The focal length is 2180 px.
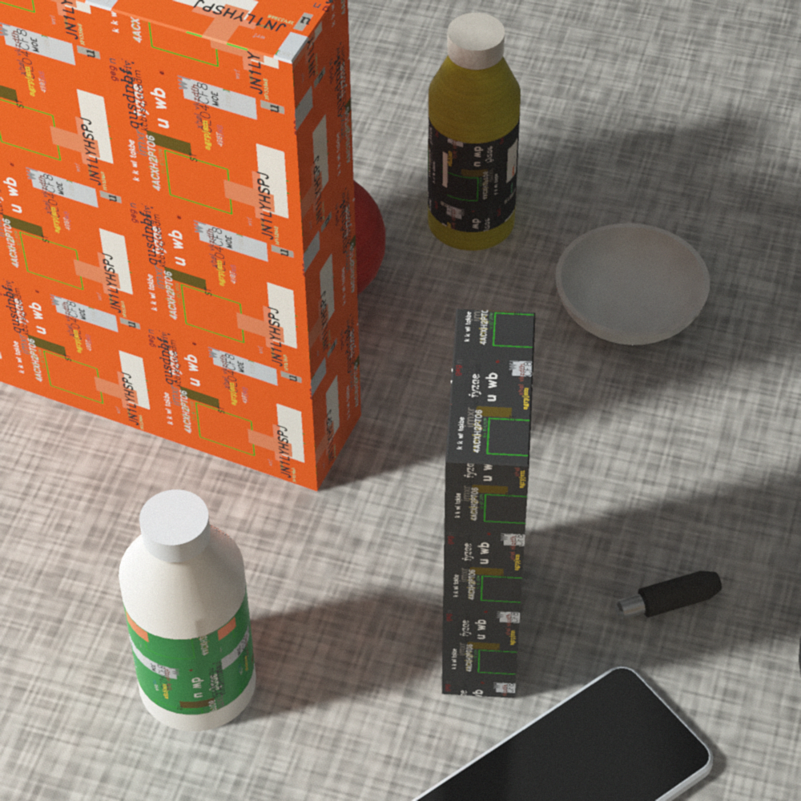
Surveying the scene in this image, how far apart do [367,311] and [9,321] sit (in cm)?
20.0

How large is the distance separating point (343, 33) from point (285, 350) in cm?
17.1

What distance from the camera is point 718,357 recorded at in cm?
118.2

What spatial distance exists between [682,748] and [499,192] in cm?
34.3

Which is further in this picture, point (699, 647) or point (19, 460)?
point (19, 460)

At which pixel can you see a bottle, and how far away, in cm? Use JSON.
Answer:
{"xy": [473, 138], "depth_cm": 116.7}

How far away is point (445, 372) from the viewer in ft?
3.86

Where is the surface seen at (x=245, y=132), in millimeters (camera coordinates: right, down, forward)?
(-67, -116, 944)

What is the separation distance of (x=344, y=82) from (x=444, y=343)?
252 mm

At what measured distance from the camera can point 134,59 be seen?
939 millimetres

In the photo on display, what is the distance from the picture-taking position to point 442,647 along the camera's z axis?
101.6cm

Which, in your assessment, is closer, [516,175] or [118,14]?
[118,14]

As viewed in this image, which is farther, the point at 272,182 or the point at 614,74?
the point at 614,74

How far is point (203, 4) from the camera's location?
92.3cm

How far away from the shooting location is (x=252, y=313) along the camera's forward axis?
1037 millimetres

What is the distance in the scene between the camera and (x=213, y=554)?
0.96 m

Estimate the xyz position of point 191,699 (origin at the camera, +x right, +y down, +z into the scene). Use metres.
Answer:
(-0.097, 0.139, 1.014)

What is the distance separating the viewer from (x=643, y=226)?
1210 mm
